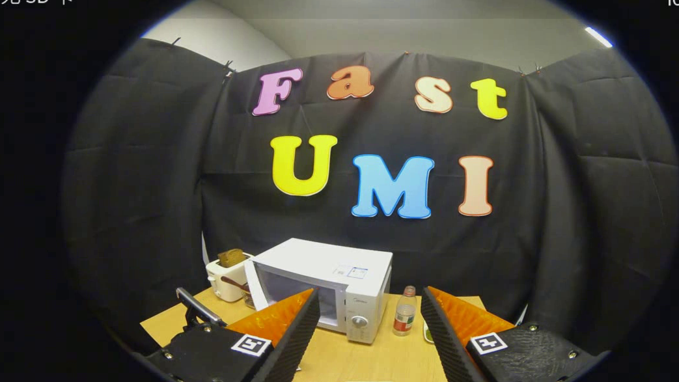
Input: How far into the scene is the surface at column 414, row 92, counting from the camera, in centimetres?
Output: The camera sees the surface at column 414, row 92 at a depth of 87.7 cm.
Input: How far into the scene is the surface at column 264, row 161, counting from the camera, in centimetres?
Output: The camera sees the surface at column 264, row 161 at a depth of 104.3 cm.
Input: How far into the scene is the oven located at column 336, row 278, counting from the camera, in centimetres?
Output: The camera sees the oven located at column 336, row 278 at a depth of 50.6 cm.
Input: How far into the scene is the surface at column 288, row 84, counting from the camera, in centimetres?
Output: The camera sees the surface at column 288, row 84 at a depth of 102.1 cm.
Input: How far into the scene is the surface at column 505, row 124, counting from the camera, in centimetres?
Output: The camera sees the surface at column 505, row 124 at a depth of 74.3 cm.
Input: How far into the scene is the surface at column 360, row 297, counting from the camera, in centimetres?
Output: The camera sees the surface at column 360, row 297 at a depth of 43.8 cm.
